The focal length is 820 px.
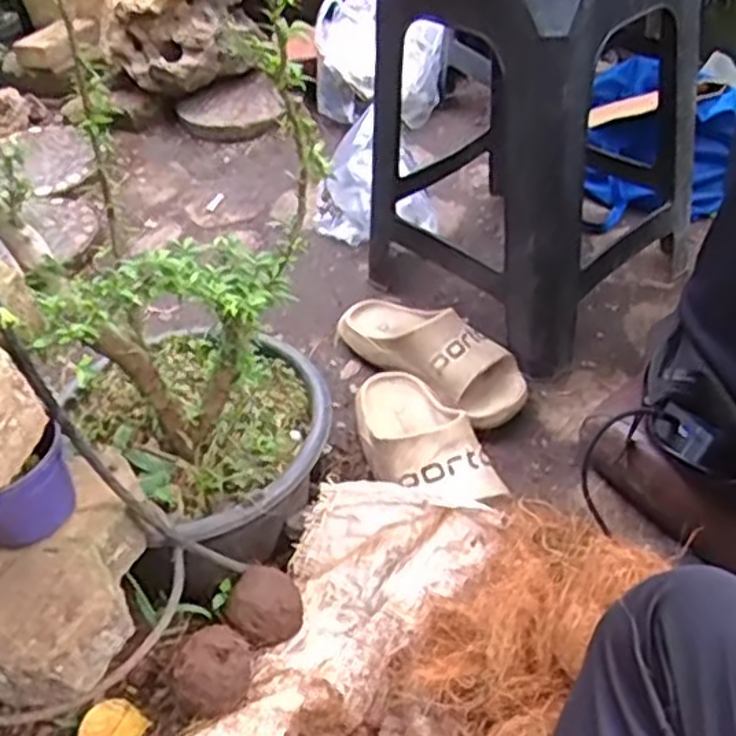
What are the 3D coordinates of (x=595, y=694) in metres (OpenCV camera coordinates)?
(0.153, 0.219, 0.544)

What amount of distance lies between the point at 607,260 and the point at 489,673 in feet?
1.94

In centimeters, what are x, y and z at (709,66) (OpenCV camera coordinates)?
(52.1, -46.0, 121.7)

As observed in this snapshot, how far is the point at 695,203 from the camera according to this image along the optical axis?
1.22 m

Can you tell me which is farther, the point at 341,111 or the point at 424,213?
the point at 341,111

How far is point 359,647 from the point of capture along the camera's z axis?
726mm

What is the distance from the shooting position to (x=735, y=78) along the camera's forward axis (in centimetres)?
121.4

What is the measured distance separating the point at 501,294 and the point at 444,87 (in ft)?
2.87

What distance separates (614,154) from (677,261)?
0.19m

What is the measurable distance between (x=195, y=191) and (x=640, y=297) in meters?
0.83

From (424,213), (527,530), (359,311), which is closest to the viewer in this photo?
(527,530)

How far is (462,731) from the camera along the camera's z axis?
2.042 ft

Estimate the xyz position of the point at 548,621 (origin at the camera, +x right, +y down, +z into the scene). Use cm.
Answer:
(14.2, 19.9, 63.9)

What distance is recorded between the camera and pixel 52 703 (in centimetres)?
62.9

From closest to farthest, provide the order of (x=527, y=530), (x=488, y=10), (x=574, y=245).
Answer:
(x=527, y=530) < (x=488, y=10) < (x=574, y=245)

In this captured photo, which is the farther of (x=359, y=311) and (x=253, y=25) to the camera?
(x=253, y=25)

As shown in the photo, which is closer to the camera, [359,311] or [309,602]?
[309,602]

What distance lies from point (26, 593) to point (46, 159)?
3.811ft

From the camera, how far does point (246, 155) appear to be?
5.279 feet

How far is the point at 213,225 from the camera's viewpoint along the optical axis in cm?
143.4

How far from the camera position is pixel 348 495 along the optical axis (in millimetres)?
734

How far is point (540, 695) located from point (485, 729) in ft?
0.17

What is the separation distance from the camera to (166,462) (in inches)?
31.92
